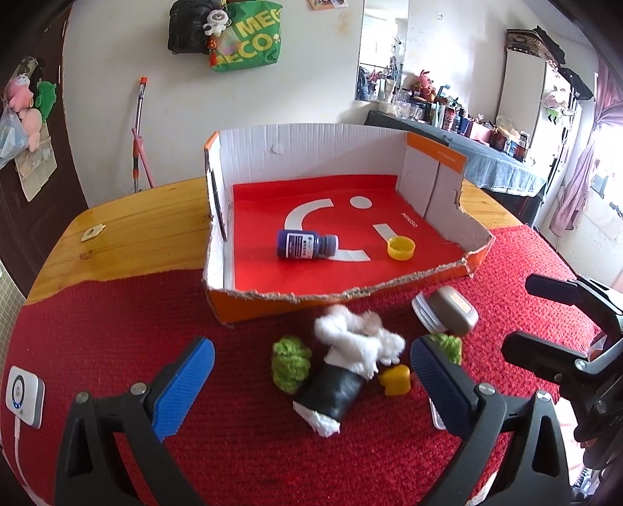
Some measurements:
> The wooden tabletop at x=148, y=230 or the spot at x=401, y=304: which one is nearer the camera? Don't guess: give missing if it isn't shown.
The spot at x=401, y=304
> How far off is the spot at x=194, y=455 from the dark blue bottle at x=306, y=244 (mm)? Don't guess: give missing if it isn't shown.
199 millimetres
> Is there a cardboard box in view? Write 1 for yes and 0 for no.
1
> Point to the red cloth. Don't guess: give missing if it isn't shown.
x=117, y=335
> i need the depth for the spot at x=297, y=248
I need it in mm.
223 millimetres
